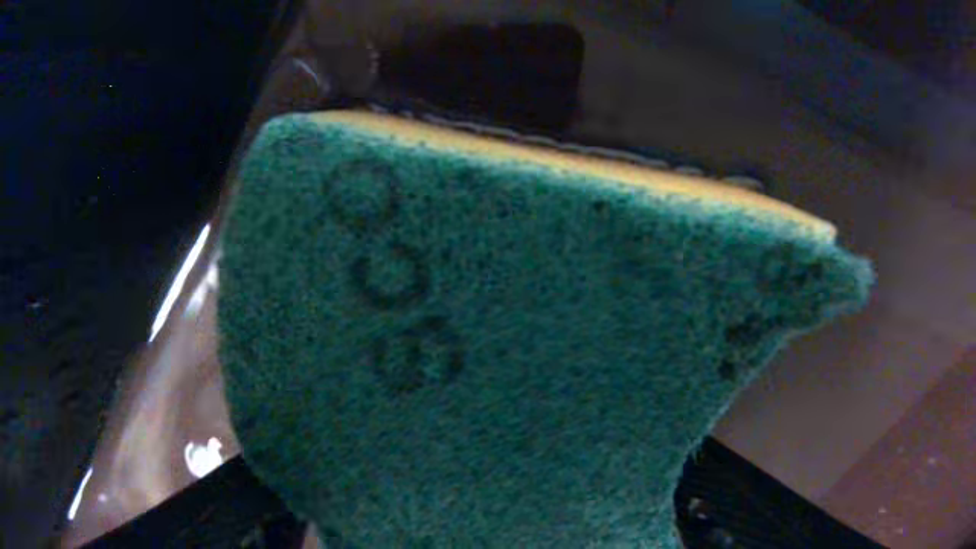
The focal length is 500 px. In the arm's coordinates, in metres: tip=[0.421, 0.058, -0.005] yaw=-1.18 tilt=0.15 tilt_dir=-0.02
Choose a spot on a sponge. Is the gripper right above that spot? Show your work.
Sponge: at (504, 351)
Spot straight below the gripper: (486, 450)
Gap right in the picture ≈ 0.001 m
Gap up in the picture ≈ 0.033 m
Picture right, in the arm's axes = (cos(yaw), sin(yaw)) = (cos(-1.18), sin(-1.18)) = (0.381, -0.925)
Picture up, in the arm's axes = (-sin(yaw), cos(yaw)) = (0.925, 0.381)
Move = gap right * picture right + gap up * picture up = 0.001 * (0.381, -0.925) + 0.033 * (0.925, 0.381) = (0.031, 0.012) m
Goal = tip + move = (0.421, 0.058) + (0.031, 0.012) = (0.452, 0.070) m
Length of the move = sqrt(0.031^2 + 0.012^2) = 0.033 m
Lined up (within 0.02 m)? 0.033 >= 0.02, so no
